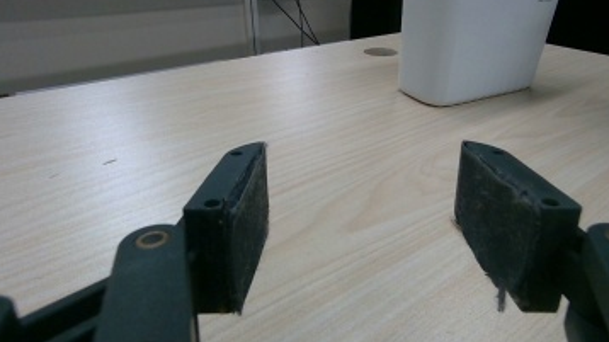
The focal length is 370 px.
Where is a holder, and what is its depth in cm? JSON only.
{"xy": [473, 34], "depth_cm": 31.7}
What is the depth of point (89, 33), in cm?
129.5
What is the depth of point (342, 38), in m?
1.96
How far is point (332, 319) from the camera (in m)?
0.15
